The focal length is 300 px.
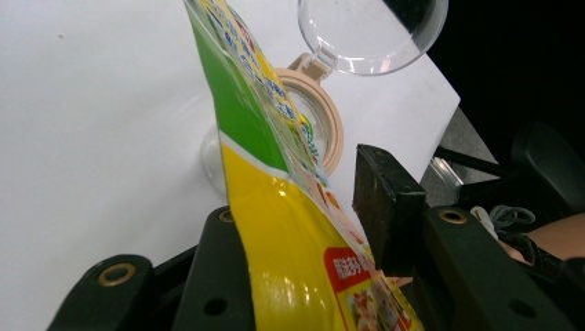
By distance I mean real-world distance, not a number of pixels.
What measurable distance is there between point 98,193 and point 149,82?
97 millimetres

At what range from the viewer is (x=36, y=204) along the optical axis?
0.194 meters

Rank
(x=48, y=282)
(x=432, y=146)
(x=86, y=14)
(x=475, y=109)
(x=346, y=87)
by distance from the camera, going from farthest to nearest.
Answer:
(x=475, y=109), (x=432, y=146), (x=346, y=87), (x=86, y=14), (x=48, y=282)

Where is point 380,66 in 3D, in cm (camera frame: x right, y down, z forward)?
(5.6, -6.3, 19.1)

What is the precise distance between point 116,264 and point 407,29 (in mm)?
183

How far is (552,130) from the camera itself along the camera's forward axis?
1.200ft

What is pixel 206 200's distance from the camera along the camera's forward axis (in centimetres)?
24.6

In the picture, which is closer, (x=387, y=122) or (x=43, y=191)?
(x=43, y=191)

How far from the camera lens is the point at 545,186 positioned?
1.093ft

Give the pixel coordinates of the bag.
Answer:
(276, 228)

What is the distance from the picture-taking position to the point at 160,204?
0.229 m

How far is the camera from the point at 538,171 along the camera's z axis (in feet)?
1.087

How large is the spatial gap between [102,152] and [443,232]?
9.09 inches

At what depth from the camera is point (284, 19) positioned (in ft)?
1.069

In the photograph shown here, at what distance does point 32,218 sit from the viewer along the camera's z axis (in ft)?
0.629

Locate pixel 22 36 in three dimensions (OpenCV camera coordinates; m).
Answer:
(-0.190, -0.091, 0.210)

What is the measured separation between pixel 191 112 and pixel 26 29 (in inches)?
4.82
